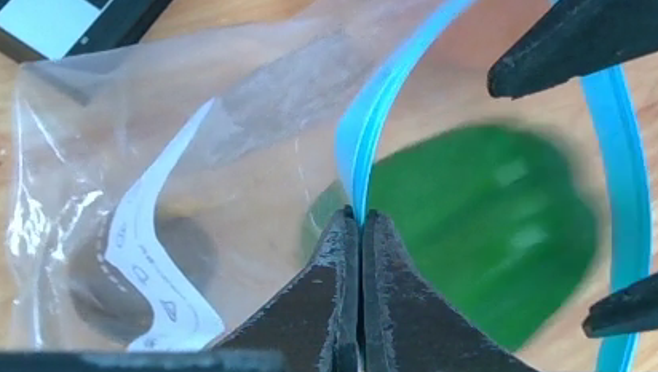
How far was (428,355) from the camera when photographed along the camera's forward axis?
0.261 feet

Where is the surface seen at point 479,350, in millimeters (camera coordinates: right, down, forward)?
(18, 19, 81)

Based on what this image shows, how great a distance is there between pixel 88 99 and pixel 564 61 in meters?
0.26

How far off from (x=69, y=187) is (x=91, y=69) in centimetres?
6.0

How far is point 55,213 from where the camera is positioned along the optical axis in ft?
1.15

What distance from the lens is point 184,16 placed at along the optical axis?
39.9 cm

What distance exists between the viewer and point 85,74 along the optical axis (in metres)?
0.35

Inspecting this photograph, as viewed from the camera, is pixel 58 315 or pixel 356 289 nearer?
pixel 356 289

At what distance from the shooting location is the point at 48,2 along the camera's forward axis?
0.34m

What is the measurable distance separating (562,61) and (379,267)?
9.3 centimetres

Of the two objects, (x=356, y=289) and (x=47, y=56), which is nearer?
(x=356, y=289)

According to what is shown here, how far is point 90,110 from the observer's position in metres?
0.36

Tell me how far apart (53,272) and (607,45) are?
0.28 metres

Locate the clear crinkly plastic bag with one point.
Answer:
(142, 125)

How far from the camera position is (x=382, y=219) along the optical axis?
0.14 meters

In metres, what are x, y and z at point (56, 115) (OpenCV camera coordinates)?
(-0.138, -0.036, 0.357)

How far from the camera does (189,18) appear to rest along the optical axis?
40.0 cm
